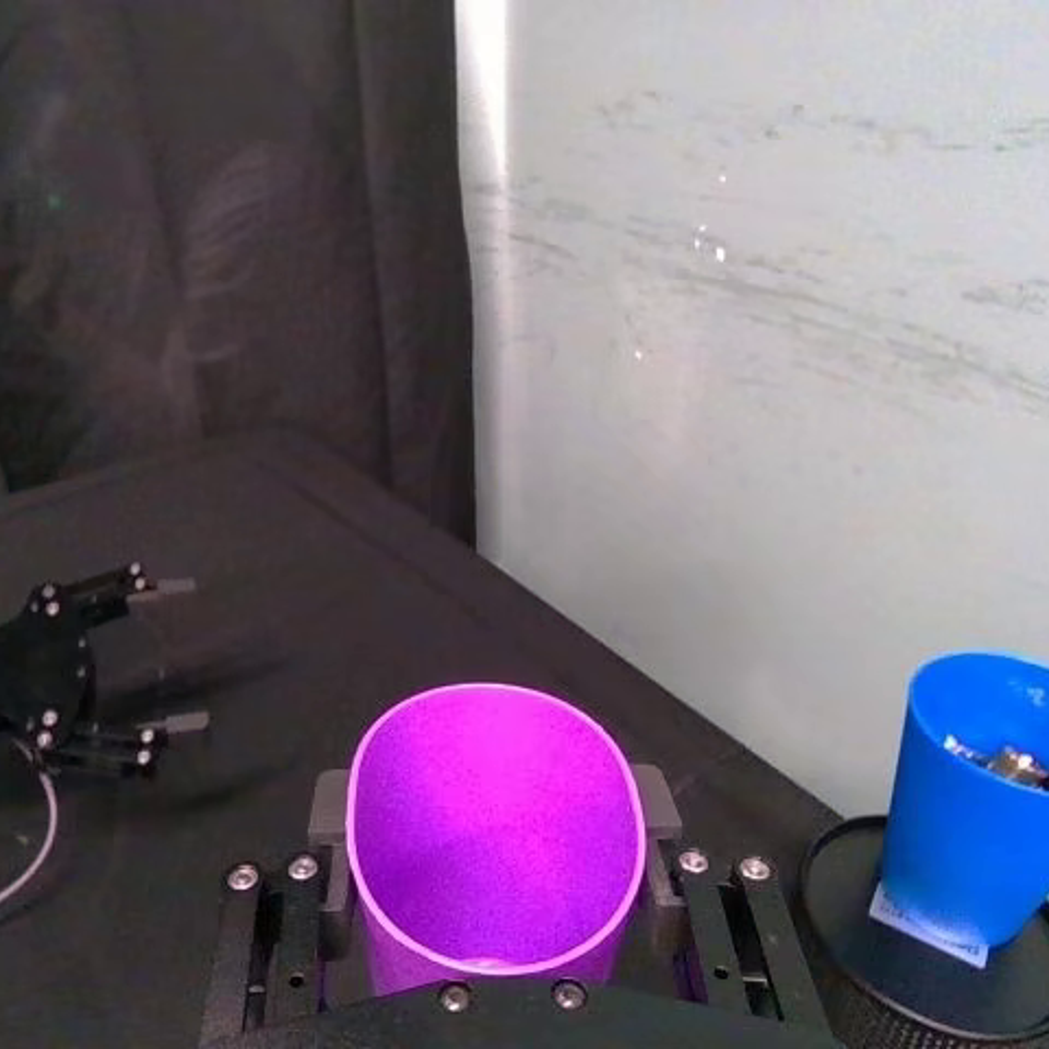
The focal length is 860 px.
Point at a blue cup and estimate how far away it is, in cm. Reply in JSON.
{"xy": [980, 846], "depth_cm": 25.3}
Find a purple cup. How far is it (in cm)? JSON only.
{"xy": [494, 807], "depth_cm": 17.1}
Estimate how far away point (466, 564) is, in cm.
65.7
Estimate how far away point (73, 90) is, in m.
0.692
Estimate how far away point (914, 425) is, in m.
0.619
